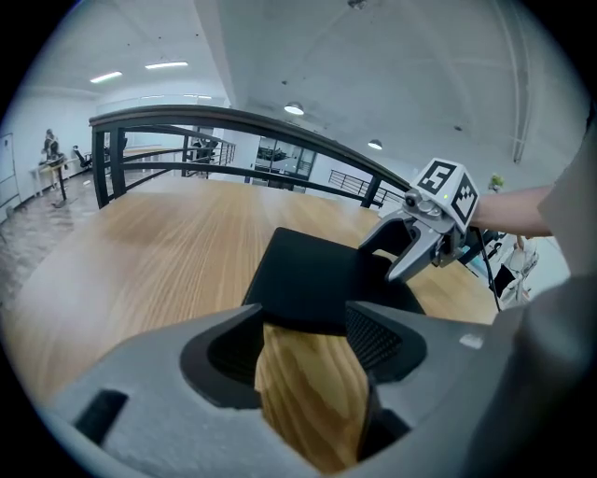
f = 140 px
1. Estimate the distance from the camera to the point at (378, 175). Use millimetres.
798
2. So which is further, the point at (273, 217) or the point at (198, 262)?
point at (273, 217)
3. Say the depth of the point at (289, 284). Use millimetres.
122
